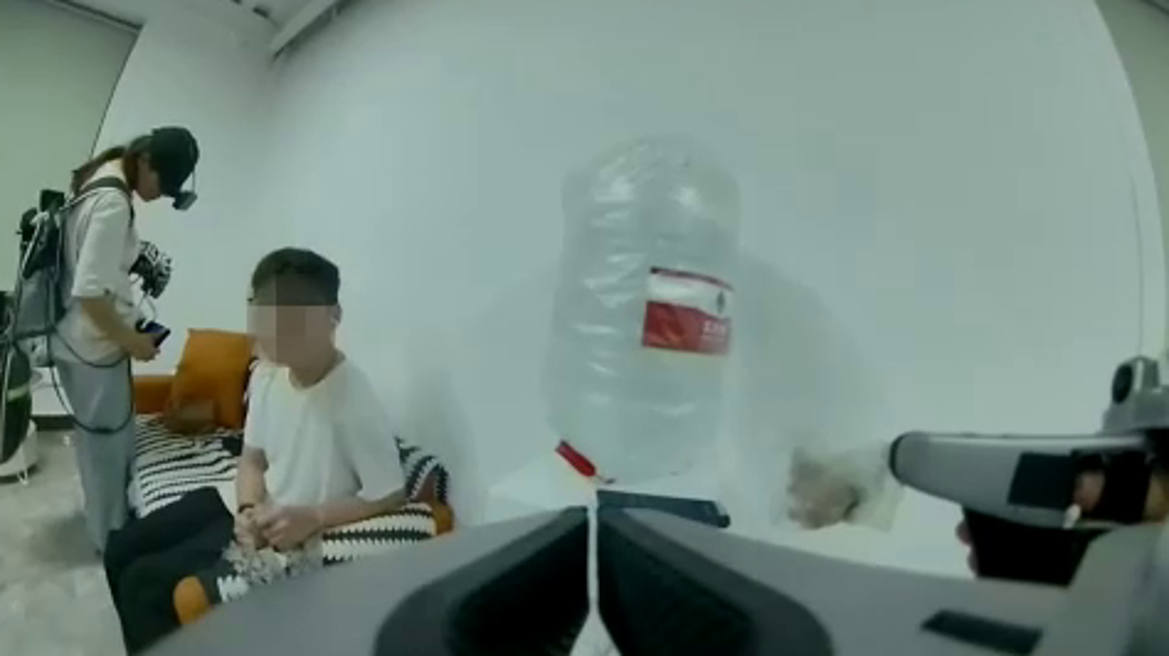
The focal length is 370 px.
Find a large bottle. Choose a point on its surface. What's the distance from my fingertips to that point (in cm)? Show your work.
Where the fingertips would meet: at (624, 499), depth ≈ 11.0 cm
Large bottle: at (639, 339), depth ≈ 44.6 cm
Forward = object depth − fingertip depth = 44.6 − 11.0 = 33.6 cm
Right of the fingertips ≈ 4.1 cm
Down from the fingertips ≈ -4.0 cm
Distance = √(forward² + right² + down²) = √(33.6² + 4.1² + (-4.0)²) = 34.1 cm
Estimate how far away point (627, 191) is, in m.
0.456
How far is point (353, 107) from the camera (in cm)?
130.8
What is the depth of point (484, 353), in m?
0.901
